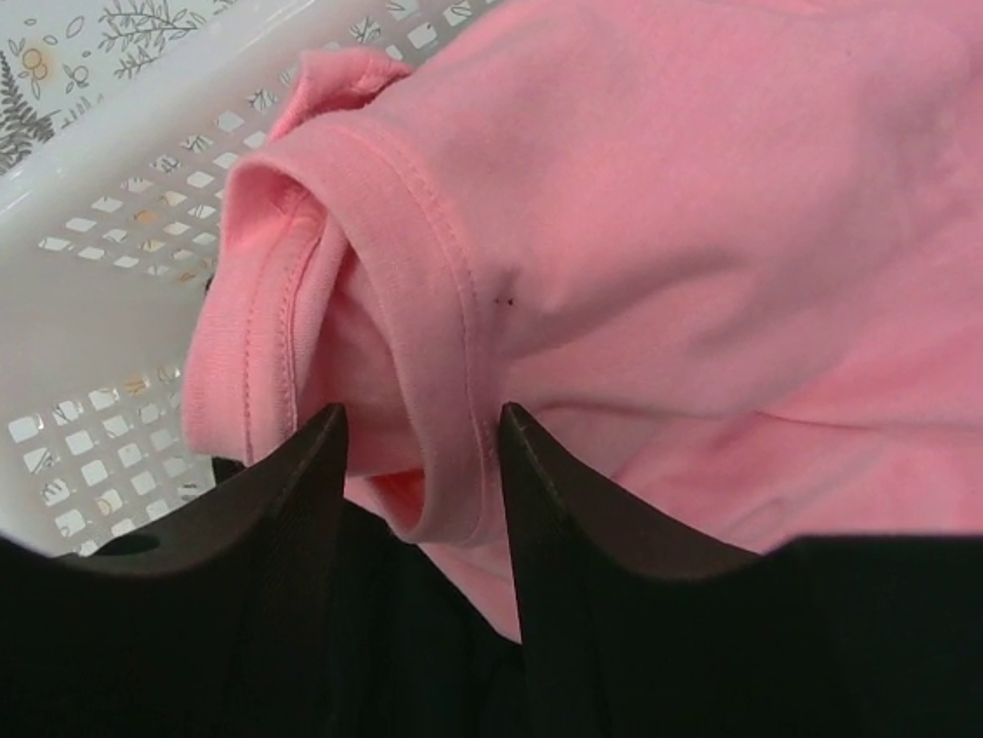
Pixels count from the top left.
Tell the distance of the fingers tips to the pink cloth near (x=667, y=212). Round it.
0.07 m
